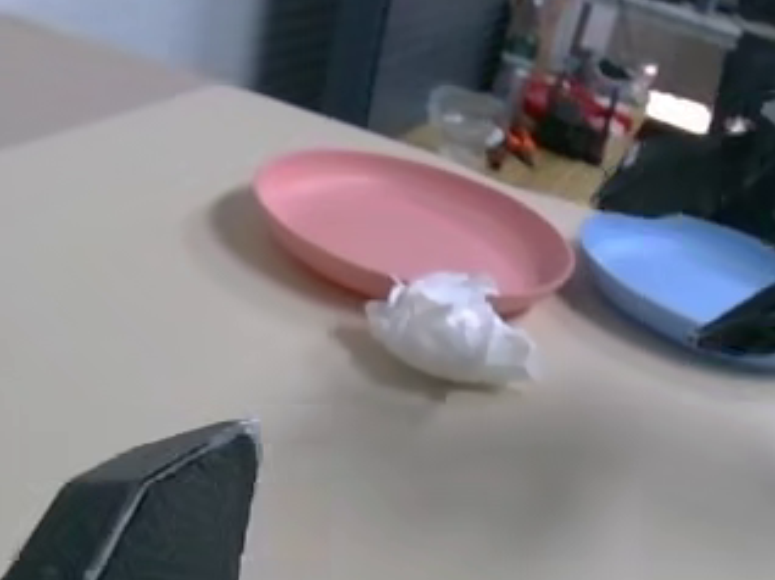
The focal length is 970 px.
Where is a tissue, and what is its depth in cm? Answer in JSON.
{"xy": [435, 322], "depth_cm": 43.4}
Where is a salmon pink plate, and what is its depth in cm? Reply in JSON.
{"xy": [371, 220], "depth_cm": 59.0}
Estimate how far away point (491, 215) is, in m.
0.632
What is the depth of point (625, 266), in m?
0.632
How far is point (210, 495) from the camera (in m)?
0.089
